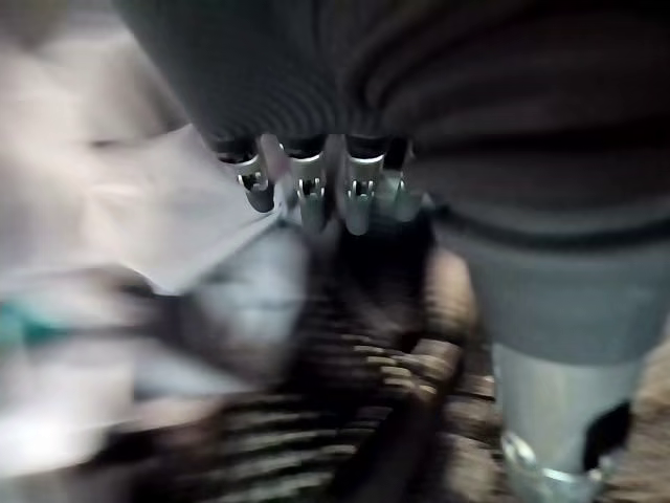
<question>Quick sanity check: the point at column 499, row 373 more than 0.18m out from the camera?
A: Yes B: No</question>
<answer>B</answer>
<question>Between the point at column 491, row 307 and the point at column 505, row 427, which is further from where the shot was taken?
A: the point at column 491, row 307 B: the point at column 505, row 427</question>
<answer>B</answer>
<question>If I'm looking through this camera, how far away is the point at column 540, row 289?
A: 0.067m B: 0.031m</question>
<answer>A</answer>
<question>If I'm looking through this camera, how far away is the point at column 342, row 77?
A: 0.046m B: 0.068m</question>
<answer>B</answer>
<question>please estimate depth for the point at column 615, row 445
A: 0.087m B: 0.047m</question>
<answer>A</answer>
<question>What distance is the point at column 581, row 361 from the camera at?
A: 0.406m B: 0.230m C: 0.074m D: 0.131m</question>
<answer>C</answer>
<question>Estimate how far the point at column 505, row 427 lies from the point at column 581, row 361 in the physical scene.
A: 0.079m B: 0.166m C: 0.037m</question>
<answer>C</answer>
